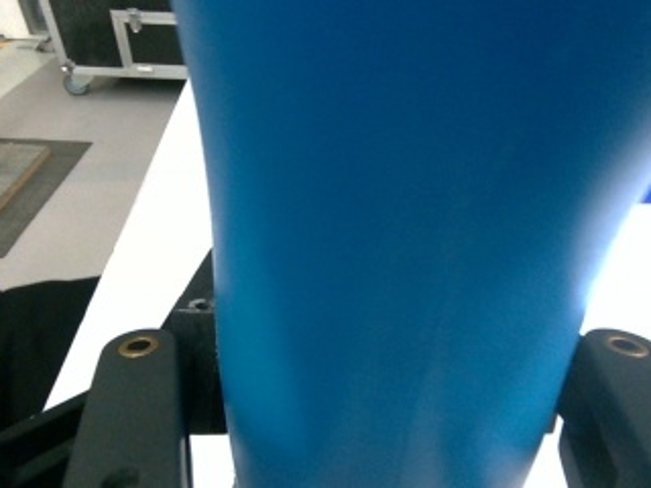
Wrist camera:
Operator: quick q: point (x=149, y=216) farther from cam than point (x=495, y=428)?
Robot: yep
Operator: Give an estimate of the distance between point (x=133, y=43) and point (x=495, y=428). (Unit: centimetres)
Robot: About 256.5 centimetres, straight-line.
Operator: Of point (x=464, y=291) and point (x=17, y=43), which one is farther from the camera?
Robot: I think point (x=17, y=43).
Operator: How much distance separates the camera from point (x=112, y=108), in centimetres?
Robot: It's 206.0 centimetres away.
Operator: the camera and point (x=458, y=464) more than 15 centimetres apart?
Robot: nope
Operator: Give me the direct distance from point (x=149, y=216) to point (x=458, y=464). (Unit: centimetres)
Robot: The distance is about 24.3 centimetres.
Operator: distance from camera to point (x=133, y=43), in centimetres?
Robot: It's roughly 218.9 centimetres from the lens.
